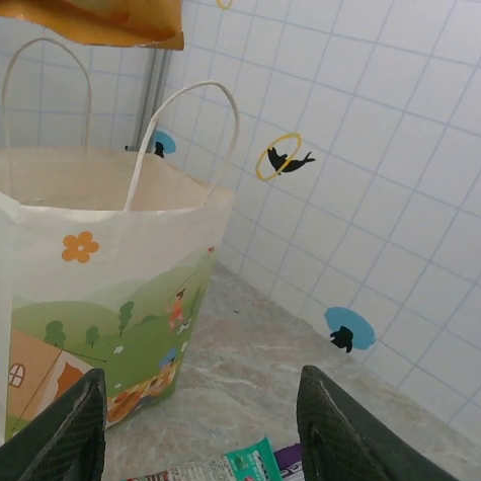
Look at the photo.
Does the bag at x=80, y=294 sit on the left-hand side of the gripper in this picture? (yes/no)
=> Yes
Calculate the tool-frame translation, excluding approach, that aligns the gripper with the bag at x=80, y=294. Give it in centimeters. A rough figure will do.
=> The sideways and vertical offset from the gripper's axis to the bag at x=80, y=294 is 9 cm to the left and 9 cm down.
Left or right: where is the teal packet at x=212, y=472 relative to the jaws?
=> From what I can see, right.
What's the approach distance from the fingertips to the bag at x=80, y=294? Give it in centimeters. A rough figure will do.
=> 17 cm or so.
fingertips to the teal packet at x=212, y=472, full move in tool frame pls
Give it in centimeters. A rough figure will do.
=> Move the gripper 1 cm to the right, 28 cm down and 17 cm forward.
